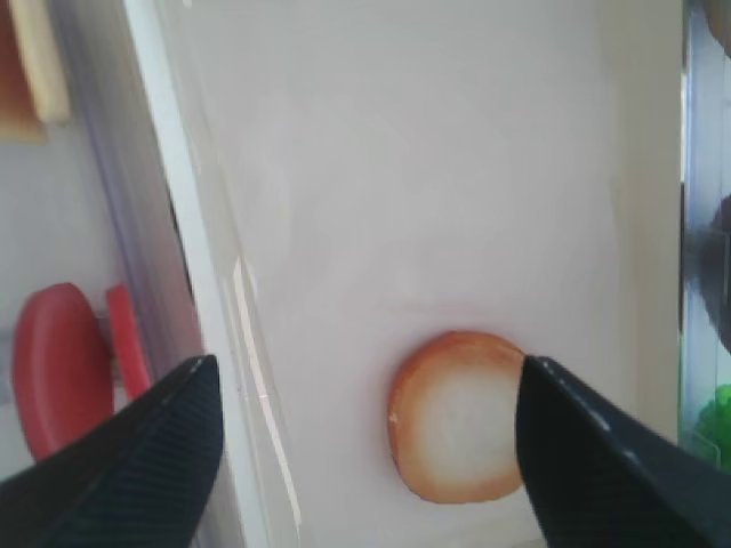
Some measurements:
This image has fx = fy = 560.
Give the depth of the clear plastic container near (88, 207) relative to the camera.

10.1 in.

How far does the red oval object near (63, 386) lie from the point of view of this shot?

8.0 in.

